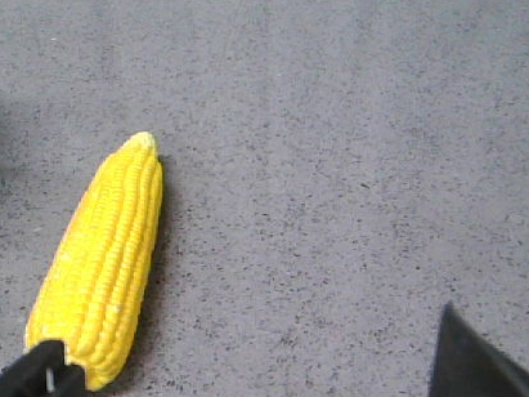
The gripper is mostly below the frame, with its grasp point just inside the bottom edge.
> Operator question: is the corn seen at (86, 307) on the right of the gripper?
nope
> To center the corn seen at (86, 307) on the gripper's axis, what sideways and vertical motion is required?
7.7 centimetres left, 7.8 centimetres down
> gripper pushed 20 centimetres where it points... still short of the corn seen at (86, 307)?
nope
